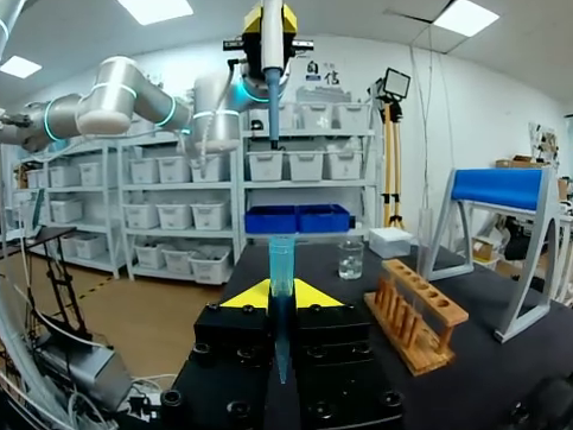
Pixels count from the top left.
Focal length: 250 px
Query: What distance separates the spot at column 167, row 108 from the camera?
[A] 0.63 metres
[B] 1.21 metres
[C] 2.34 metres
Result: A
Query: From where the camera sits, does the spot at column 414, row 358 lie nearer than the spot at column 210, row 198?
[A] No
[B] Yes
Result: B
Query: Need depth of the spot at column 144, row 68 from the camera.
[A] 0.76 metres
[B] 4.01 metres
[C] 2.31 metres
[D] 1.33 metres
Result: C
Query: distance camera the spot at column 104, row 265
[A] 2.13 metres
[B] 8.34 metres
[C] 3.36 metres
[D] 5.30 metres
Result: A
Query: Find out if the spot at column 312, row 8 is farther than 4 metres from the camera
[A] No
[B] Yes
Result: A
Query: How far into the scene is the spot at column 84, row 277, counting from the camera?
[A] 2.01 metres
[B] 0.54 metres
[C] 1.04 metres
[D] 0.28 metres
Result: A
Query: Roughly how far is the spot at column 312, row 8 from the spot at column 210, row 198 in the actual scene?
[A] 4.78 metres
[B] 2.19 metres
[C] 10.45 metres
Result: B
